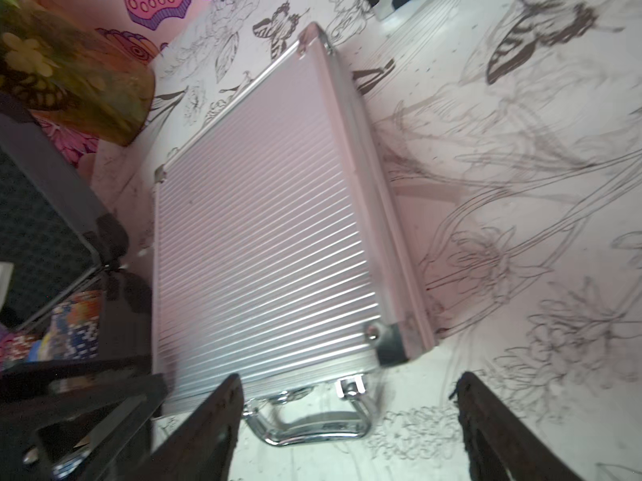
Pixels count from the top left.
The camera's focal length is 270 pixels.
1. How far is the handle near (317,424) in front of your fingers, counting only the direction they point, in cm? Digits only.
5.6
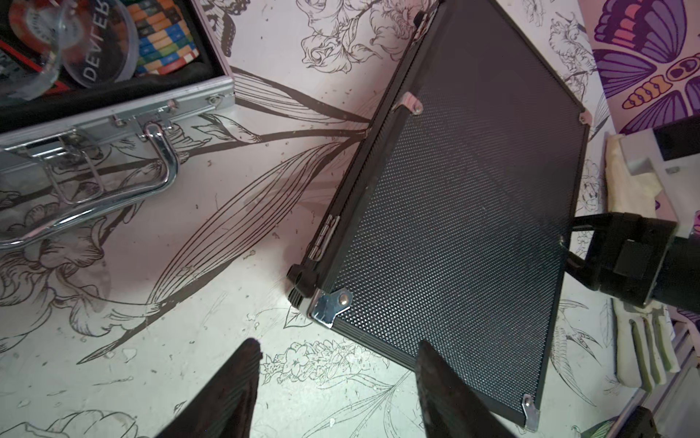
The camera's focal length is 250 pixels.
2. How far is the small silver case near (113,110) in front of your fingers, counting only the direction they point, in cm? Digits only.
7.8
